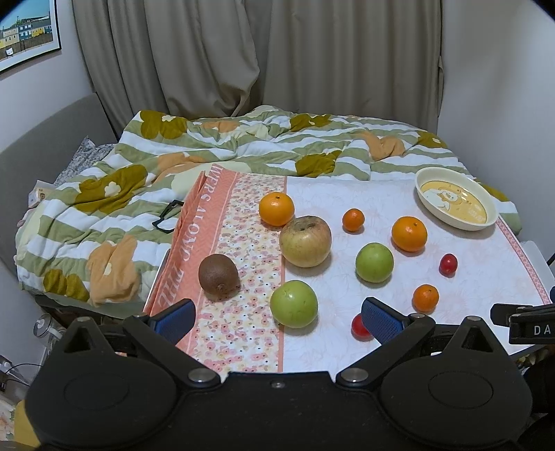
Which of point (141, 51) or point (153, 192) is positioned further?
point (141, 51)

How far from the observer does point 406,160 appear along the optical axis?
95.9cm

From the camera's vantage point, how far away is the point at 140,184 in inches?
35.96

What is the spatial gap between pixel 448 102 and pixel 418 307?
1442 mm

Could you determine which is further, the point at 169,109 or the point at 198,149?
the point at 169,109

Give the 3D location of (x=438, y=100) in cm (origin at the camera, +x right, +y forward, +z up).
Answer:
(96.8, 117.5, 85.5)

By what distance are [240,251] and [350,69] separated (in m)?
1.391

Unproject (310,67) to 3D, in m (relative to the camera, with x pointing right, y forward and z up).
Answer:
(0.187, 1.258, 1.019)

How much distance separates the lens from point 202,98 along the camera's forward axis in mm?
1290

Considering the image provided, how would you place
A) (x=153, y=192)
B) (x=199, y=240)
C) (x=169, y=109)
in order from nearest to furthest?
1. (x=199, y=240)
2. (x=153, y=192)
3. (x=169, y=109)

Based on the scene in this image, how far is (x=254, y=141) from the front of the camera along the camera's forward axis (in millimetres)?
1019

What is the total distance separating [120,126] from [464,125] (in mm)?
2074

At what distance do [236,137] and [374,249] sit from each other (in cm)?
91.8

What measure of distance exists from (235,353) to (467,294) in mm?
340

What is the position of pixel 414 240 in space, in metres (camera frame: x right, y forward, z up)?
(0.204, 0.353, 0.002)

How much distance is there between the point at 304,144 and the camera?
1047 mm

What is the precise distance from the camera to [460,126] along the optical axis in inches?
41.23

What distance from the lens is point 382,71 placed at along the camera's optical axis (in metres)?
1.213

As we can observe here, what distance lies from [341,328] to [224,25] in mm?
1450

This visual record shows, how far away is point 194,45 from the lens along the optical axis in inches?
41.73

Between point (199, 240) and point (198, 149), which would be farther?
point (198, 149)

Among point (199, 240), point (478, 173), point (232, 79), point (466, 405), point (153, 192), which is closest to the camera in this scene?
point (466, 405)

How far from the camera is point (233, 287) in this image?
337mm
